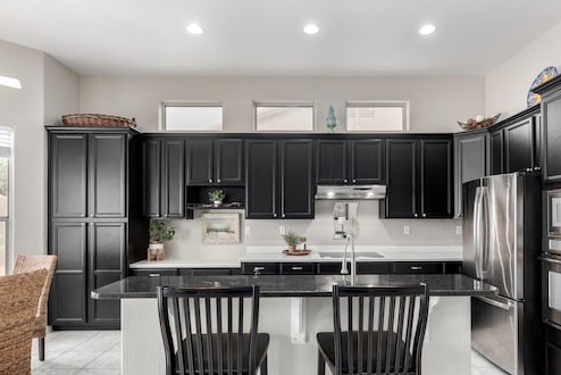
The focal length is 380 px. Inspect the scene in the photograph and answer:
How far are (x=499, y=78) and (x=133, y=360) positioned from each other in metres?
4.95

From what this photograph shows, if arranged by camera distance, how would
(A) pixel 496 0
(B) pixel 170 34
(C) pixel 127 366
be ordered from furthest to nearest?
(B) pixel 170 34
(A) pixel 496 0
(C) pixel 127 366

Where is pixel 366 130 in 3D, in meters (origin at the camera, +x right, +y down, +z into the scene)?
(1.16, -0.76, 5.10)

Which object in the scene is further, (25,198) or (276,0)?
(25,198)

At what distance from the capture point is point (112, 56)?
4.62m

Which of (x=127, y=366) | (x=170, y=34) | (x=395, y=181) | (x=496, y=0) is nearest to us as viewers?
(x=127, y=366)

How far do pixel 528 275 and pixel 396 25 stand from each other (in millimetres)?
2589

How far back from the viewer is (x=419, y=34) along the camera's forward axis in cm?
390

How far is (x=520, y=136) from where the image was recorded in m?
3.56

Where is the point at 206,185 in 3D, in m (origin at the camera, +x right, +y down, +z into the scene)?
(-0.94, -0.02, 4.94)

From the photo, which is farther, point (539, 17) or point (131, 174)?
point (131, 174)

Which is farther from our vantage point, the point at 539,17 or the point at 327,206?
the point at 327,206

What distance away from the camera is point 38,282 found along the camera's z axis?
277 cm

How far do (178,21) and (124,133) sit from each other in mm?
1563

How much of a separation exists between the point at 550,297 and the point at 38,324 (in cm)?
444

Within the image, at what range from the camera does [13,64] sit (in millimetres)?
4410

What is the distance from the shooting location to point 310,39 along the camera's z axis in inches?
159

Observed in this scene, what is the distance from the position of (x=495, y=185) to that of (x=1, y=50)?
5.25 metres

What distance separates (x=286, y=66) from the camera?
15.8 ft

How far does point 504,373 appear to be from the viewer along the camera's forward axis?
3.27 meters

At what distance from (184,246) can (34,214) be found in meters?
1.71

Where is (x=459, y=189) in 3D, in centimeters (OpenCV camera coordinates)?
(220, 2, 458)

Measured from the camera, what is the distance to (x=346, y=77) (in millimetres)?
5117
